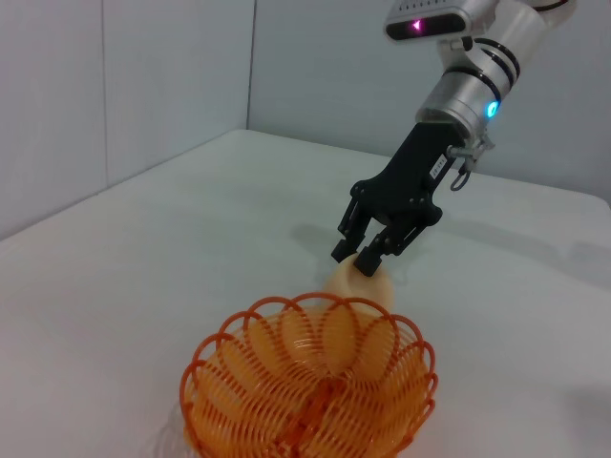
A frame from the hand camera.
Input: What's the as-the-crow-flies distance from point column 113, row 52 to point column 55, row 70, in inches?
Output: The distance is about 3.3 in.
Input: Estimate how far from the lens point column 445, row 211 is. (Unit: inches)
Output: Around 28.9 in.
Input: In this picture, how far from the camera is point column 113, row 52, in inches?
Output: 23.9 in.
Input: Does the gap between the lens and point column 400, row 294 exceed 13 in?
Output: yes
